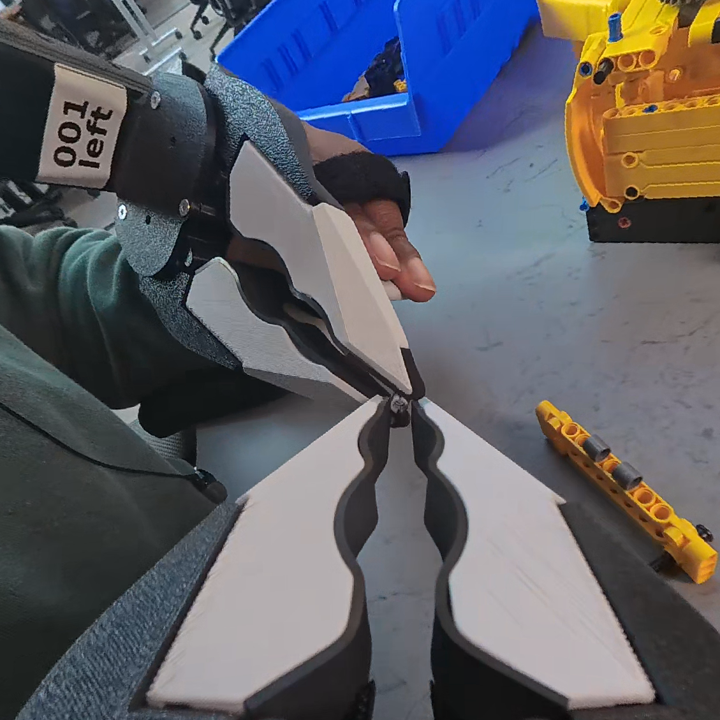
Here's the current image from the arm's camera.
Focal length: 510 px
farther object (the point at column 67, row 635 | the tabletop located at column 657, row 337): the tabletop located at column 657, row 337
more distant of the point at column 696, row 11 / the point at column 268, row 34: the point at column 268, row 34
the yellow model located at column 710, row 106 distance from viewpoint: 21.1 cm
the point at column 583, row 474 distance from viewpoint: 20.5 cm
shallower of the point at column 198, row 548 and the point at column 611, row 226: the point at column 198, row 548
viewer distance to the point at column 539, row 162: 37.4 cm
